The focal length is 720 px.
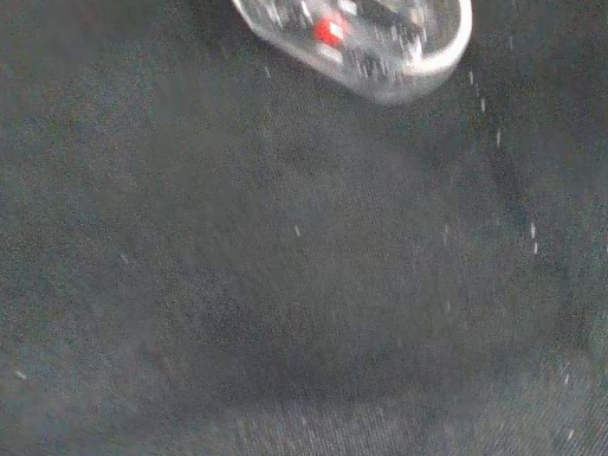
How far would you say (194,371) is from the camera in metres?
0.15

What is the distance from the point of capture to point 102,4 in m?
0.19

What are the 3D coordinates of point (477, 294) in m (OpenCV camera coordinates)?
(0.038, 0.015, 0.158)

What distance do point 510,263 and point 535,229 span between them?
0.01m

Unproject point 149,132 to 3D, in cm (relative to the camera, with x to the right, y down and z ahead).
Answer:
(-3.7, -2.3, 17.4)

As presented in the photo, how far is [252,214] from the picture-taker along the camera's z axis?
0.17 meters

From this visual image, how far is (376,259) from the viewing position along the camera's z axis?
0.530ft

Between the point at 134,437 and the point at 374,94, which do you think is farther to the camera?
the point at 374,94

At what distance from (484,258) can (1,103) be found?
119mm

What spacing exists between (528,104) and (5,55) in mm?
129

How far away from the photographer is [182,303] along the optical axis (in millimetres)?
155

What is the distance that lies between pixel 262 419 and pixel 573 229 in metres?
0.08

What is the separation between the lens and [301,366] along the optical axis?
15.0cm

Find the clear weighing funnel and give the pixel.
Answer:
(366, 18)

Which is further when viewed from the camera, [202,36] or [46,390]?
[202,36]

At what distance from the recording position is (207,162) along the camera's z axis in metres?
0.17

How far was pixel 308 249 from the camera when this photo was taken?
0.16 m
